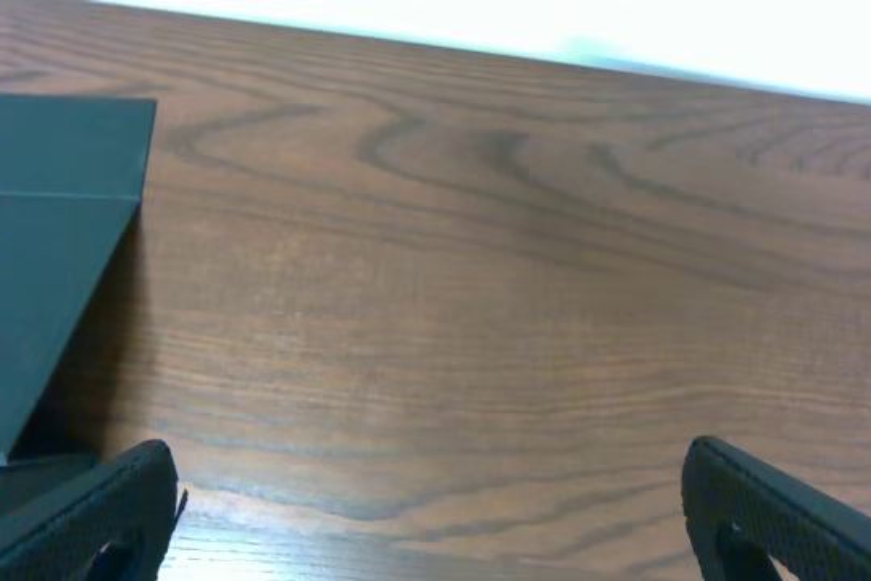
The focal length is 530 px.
- how far to the lid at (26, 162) from the fingertips
I need it in centimetres. Say it as you would aloud.
- Forty centimetres.
